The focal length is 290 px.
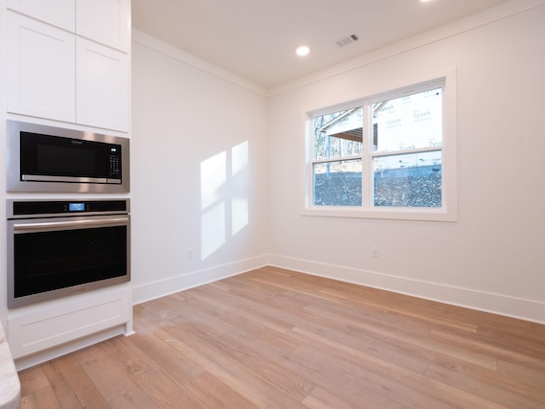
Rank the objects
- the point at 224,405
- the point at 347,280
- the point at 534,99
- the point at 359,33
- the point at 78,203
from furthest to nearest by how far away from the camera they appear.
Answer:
the point at 347,280 > the point at 359,33 > the point at 534,99 > the point at 78,203 > the point at 224,405

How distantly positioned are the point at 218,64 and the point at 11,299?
11.1 feet

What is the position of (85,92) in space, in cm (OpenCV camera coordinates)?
(-141, -84, 210)

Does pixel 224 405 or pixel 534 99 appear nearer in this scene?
pixel 224 405

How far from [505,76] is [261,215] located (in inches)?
133

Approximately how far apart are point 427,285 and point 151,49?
4.07 m

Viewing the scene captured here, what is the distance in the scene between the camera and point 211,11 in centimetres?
280

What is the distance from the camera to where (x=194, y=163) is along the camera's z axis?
3648mm

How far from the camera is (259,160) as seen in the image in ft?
15.2

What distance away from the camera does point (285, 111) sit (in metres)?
4.54

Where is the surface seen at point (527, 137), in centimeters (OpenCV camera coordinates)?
(233, -61, 270)

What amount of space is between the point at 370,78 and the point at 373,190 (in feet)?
4.65

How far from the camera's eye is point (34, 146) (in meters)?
1.90

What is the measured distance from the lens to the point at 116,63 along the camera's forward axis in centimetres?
226

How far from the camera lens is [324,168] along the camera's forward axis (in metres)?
4.28

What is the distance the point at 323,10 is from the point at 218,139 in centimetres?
196

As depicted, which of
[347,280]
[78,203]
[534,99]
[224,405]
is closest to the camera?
[224,405]

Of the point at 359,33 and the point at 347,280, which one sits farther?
the point at 347,280

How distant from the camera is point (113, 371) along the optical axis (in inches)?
73.2

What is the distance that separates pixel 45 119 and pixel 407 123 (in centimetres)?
358

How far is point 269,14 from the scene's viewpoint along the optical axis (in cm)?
287

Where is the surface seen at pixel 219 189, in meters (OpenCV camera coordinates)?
(-0.74, -0.21, 3.98)

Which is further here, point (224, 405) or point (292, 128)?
point (292, 128)
